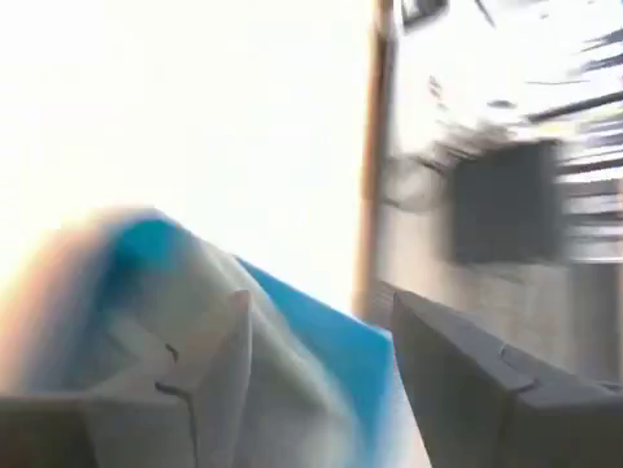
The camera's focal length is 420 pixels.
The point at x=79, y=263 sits 22.6 centimetres from the camera.
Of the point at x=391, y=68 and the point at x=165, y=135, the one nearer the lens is the point at x=165, y=135.
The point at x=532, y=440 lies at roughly 5.7 centimetres from the camera.
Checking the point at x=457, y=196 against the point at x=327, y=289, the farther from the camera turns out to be the point at x=457, y=196.
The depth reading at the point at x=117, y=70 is 25.3 centimetres.
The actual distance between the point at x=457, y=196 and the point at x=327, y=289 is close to 206.9 centimetres.
